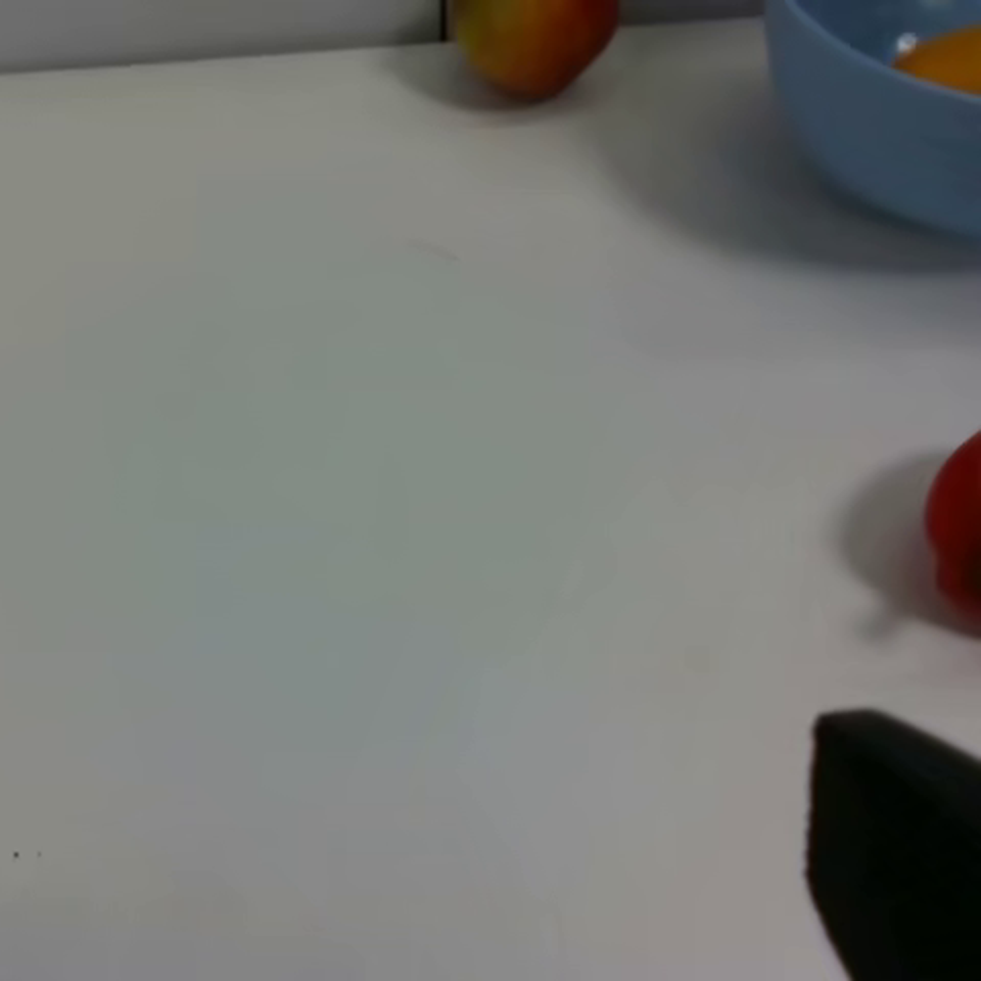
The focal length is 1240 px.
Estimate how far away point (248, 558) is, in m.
0.422
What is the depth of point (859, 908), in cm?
11.1
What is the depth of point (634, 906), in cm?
33.8
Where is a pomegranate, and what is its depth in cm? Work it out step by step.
Pixel: (532, 37)
Endpoints: (462, 51), (601, 51)
Size in pixels = 601 − 462 = 139 px
Actual size ≈ 6.2 cm
Distance = focal length × actual size ÷ size in pixels = 1240 × 6.2 ÷ 139 = 55.3 cm
